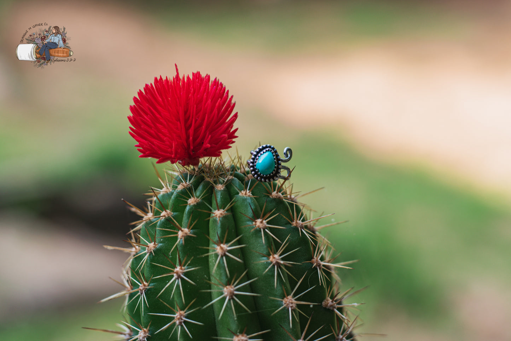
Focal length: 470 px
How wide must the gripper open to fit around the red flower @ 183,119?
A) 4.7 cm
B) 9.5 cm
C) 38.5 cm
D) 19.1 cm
A) 4.7 cm
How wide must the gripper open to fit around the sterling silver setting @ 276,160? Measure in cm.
1.9 cm
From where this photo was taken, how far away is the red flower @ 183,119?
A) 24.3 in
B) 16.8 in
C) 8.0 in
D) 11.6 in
C) 8.0 in
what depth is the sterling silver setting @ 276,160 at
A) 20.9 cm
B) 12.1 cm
A) 20.9 cm
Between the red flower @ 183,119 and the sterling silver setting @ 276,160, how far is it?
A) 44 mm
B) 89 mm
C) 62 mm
A) 44 mm
